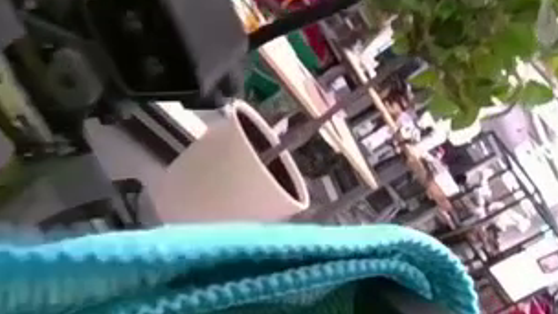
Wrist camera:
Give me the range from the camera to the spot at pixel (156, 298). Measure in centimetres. 7.2
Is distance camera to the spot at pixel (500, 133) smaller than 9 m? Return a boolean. true
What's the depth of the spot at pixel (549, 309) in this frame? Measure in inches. 204.3
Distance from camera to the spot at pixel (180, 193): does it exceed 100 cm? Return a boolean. false
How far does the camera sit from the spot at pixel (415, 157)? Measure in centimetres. 392.7
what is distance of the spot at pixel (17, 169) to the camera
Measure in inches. 8.5
